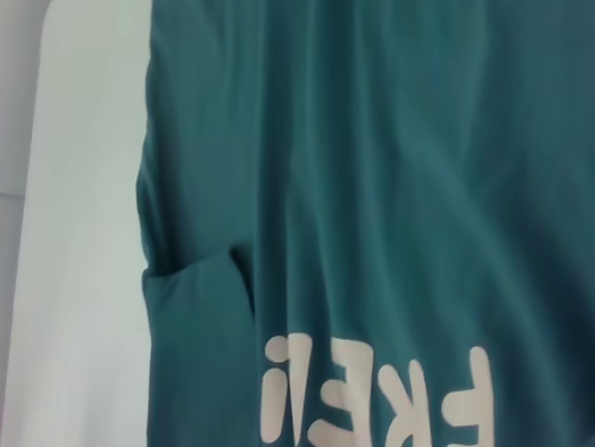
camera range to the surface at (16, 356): 84 cm
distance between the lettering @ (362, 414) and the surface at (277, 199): 12 cm
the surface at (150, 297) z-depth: 51 cm
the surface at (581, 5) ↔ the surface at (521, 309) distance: 11 cm
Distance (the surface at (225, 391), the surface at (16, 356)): 48 cm
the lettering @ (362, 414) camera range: 35 cm
